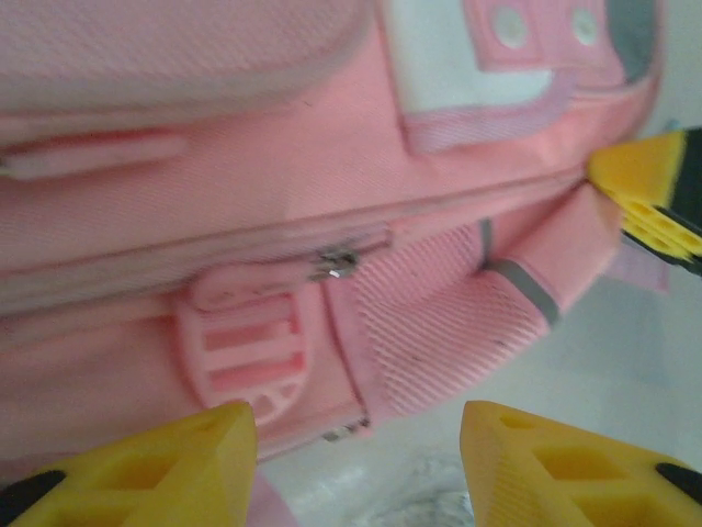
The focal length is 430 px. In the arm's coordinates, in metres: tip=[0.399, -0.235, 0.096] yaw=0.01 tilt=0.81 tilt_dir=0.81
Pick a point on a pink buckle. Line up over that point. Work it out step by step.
Pink buckle: pixel (248, 351)
Where the gripper would land: (297, 401)
Offset right in the image ≈ -0.015 m
Offset up in the image ≈ 0.014 m
Image right, in the arm's axes = (cos(yaw), sin(yaw)) = (cos(0.01), sin(0.01)) = (1.000, 0.010)
Image up, in the arm's axes = (-sin(yaw), cos(yaw)) = (-0.010, 1.000)
Move = offset right × image right + offset up × image up = -0.015 × (1.000, 0.010) + 0.014 × (-0.010, 1.000) = (-0.015, 0.014) m
New position = tip + move = (0.399, -0.235) + (-0.015, 0.014) = (0.384, -0.221) m
Length of the move = √((-0.015)² + 0.014²) = 0.021 m
Lined up before moving (within 0.02 m)? 0.021 ≥ 0.02, so no
